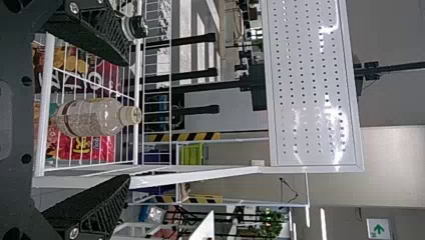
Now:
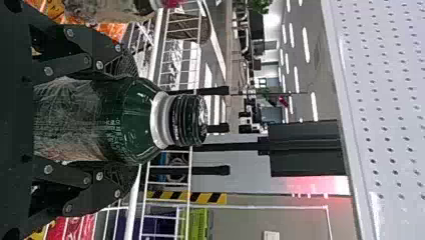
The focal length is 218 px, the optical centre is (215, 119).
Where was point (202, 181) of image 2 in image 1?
[197, 122]
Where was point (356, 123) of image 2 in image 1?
[270, 36]
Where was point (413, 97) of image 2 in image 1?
[307, 16]
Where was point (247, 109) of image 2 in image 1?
[242, 62]
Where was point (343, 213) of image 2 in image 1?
hidden
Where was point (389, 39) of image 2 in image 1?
out of view
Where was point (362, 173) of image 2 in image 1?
[270, 65]
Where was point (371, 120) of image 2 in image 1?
[280, 33]
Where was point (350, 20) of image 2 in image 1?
out of view
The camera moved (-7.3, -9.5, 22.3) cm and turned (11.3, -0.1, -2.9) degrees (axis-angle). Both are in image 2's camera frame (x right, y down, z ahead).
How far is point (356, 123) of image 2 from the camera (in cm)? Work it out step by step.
Match in image 1: (270, 36)
Lens distortion: small
Without the rotation = (270, 36) rotated by (-11.3, 0.1, 2.9) degrees = (270, 85)
Parallax in x = 270 - 356 = -86 px
Pixels from centre = 270 - 215 = 55 px
Depth = (focal length * move right - pixels from centre * move ahead) / parallax = (218 * (-7.3) - 55 * 22.3) / (-86) = (-1591.4 - 1226.5) / (-86) = -2817.9 / (-86) = 32.8 cm
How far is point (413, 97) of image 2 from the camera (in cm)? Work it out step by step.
Match in image 1: (307, 16)
Lens distortion: small
Without the rotation = (307, 16) rotated by (-11.3, 0.1, 2.9) degrees = (305, 69)
Parallax in x = 305 - 413 = -108 px
Pixels from centre = 305 - 215 = 90 px
Depth = (focal length * move right - pixels from centre * move ahead) / parallax = (218 * (-7.3) - 90 * 22.3) / (-108) = (-1591.4 - 2007) / (-108) = -3598.4 / (-108) = 33.3 cm
